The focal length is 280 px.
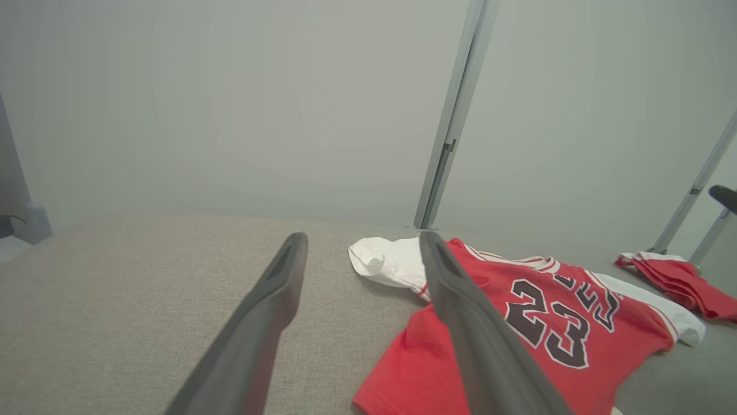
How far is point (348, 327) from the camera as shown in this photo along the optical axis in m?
0.266

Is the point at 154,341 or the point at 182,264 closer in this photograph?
the point at 154,341

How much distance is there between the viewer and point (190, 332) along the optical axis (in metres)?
0.235

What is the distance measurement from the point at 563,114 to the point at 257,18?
0.794 meters

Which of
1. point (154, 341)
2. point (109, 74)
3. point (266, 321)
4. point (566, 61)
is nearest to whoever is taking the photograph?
point (266, 321)

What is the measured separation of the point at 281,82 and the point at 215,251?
427 mm

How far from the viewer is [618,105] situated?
2.558 ft

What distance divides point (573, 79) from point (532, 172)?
257 mm

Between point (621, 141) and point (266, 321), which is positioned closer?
point (266, 321)

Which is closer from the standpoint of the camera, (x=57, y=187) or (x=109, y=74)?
(x=109, y=74)

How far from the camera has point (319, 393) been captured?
0.682 ft

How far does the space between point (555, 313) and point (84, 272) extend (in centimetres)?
48.6

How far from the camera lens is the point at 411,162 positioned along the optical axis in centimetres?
74.9

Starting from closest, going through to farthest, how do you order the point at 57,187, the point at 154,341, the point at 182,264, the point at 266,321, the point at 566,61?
the point at 266,321 → the point at 154,341 → the point at 182,264 → the point at 57,187 → the point at 566,61

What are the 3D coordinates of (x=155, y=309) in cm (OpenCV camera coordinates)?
(-19.3, 8.0, 25.1)

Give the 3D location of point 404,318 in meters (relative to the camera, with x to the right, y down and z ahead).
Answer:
(0.036, 0.098, 0.287)

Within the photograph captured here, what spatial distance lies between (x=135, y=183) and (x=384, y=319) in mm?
682

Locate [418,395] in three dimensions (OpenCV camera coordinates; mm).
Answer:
(37, 127, 205)

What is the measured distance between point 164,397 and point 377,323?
17.4 centimetres

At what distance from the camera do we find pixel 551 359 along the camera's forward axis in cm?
24.8

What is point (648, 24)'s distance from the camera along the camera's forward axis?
0.688 meters

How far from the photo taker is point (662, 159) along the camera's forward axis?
0.887 m

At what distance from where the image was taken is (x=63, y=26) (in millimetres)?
485
